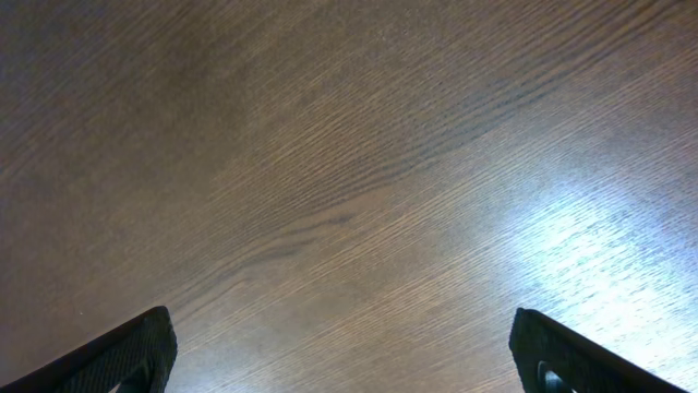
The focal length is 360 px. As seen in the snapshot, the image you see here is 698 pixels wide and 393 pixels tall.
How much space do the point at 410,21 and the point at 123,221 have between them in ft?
0.875

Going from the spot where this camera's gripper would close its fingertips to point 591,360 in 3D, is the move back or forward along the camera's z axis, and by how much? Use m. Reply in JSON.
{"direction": "back", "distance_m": 0.029}

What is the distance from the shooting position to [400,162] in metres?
0.257

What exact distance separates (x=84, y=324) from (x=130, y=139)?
17.7cm

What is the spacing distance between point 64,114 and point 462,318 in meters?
0.348

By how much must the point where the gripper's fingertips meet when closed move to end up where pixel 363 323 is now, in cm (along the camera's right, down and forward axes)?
(1.5, 7.0, 19.4)

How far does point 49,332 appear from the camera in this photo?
1.037ft

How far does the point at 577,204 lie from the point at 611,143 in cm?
4.7

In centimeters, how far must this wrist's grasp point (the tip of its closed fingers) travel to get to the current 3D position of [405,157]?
17.8

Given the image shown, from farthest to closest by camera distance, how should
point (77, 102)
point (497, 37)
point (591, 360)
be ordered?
point (77, 102) > point (497, 37) > point (591, 360)

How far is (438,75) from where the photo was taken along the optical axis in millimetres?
242

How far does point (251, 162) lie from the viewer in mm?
266

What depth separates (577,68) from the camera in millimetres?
234

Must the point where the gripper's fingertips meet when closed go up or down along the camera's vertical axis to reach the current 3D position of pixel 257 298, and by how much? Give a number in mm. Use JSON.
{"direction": "down", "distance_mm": 50}

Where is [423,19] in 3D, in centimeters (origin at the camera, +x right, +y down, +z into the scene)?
(5.2, -11.7, 23.5)

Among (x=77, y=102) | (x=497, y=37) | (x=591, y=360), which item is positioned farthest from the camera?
(x=77, y=102)

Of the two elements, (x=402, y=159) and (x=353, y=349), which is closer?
(x=402, y=159)

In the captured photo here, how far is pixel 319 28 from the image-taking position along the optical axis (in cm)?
24.1

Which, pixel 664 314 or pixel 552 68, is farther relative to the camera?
pixel 664 314

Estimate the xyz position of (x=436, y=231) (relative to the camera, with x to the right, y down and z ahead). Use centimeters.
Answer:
(6.9, 2.8, 26.7)

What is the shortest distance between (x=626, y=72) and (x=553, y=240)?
123 millimetres

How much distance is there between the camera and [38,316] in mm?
313

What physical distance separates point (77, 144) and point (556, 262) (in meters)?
0.379

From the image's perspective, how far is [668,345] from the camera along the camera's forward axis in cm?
27.3

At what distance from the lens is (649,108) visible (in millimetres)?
236

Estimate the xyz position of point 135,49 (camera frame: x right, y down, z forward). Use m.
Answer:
(-0.152, -0.105, 0.253)

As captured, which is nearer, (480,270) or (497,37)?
(497,37)
